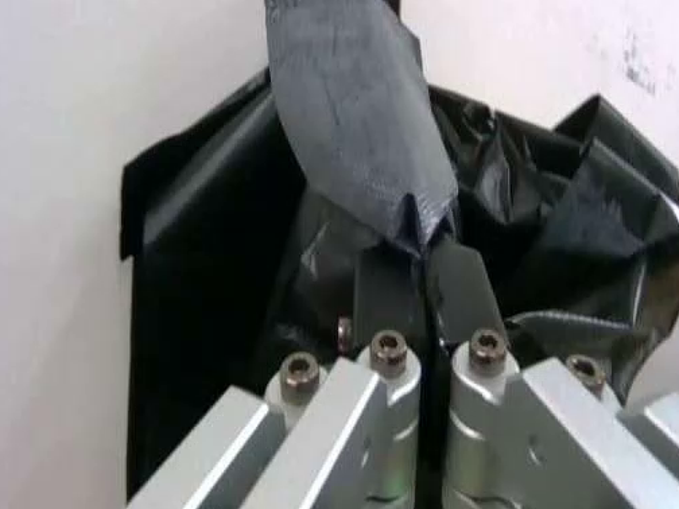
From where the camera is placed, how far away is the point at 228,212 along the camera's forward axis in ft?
0.93

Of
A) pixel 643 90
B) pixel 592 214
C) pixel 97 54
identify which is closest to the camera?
pixel 592 214

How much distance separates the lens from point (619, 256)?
183mm

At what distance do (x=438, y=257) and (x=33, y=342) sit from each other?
0.826ft

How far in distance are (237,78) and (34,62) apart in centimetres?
11.3

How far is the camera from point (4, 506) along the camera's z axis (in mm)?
273

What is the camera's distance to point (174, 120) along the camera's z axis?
288mm

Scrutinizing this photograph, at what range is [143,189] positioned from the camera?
266mm

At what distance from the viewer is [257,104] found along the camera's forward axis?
0.29 m

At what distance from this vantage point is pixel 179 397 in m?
0.29

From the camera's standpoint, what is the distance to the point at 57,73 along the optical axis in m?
0.25

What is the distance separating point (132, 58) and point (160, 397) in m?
0.16

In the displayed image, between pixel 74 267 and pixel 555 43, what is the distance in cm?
52.1

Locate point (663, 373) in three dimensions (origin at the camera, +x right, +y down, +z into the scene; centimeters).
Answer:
(43.7, 12.1, 56.1)

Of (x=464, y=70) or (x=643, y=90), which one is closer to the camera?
(x=464, y=70)

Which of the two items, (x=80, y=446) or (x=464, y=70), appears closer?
(x=80, y=446)

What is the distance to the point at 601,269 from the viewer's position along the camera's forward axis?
0.19 m

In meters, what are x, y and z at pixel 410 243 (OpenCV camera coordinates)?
(0.021, -0.003, 0.125)

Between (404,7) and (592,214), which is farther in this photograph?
(404,7)

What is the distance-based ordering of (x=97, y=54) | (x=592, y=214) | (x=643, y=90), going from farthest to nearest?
(x=643, y=90)
(x=97, y=54)
(x=592, y=214)

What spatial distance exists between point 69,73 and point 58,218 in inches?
2.44

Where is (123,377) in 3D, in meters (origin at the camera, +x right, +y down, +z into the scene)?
(-0.140, 0.060, 0.298)

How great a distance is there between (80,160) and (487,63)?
371 millimetres
